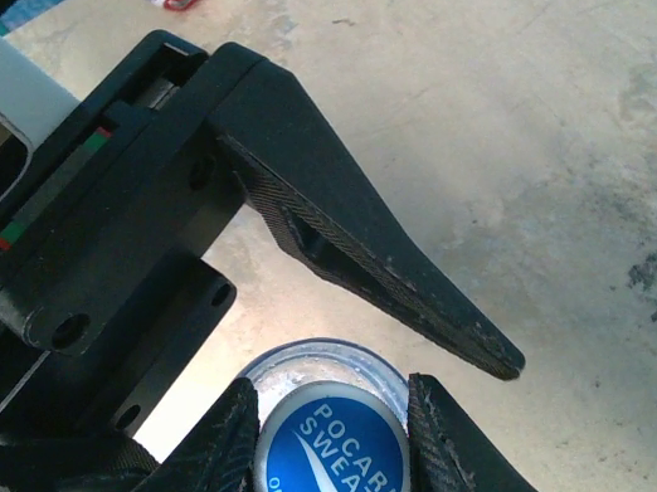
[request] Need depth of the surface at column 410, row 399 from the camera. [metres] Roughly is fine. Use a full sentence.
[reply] Relative to the camera, the surface at column 410, row 399 sits at a depth of 0.09 meters.
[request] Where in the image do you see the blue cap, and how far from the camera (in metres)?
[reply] column 334, row 471, 0.09 meters
